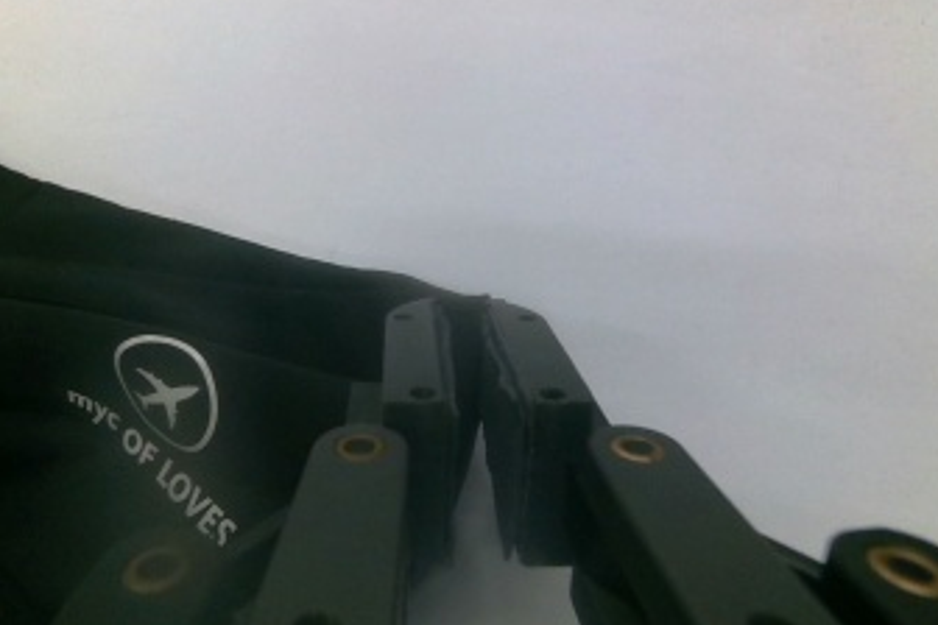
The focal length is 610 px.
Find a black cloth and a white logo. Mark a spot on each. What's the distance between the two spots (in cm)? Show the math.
Black cloth: pixel (87, 364), depth ≈ 12.3 cm
White logo: pixel (174, 405), depth ≈ 11.3 cm
Difference across the image ≈ 2.3 cm
Depth difference = 12.3 - 11.3 = 1.0 cm
Total distance = √(difference across the image² + depth difference²) = √(2.3² + 1.0²) = 2.5 cm
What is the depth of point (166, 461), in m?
0.106
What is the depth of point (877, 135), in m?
0.171
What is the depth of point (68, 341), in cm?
12.6
